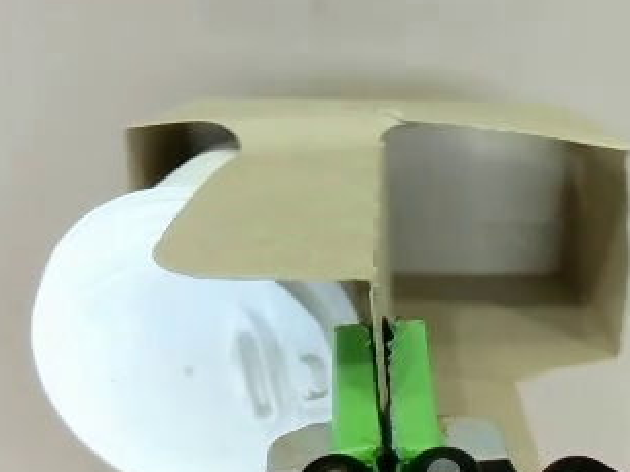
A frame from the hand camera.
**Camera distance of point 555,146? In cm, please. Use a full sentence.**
Relative to the camera, point 555,146 sits at a depth of 46.9 centimetres.

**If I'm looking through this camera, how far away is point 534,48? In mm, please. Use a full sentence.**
The camera is separated from point 534,48 by 458 millimetres.

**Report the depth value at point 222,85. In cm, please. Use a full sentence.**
In camera coordinates, point 222,85 has a depth of 48.7 centimetres.

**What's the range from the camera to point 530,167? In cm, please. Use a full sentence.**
Measured from the camera, point 530,167 is 47.3 centimetres away.

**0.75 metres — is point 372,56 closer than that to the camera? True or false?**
True.

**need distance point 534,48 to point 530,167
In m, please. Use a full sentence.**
The straight-line distance between point 534,48 and point 530,167 is 0.078 metres.

